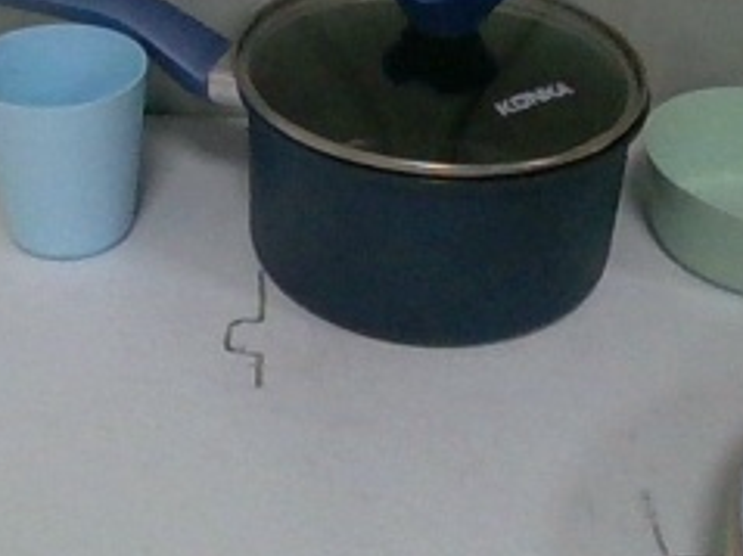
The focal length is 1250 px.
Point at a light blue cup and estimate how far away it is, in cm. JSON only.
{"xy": [63, 144], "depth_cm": 50.9}
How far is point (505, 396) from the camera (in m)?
0.48
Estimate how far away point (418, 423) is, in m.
0.47
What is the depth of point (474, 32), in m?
0.53
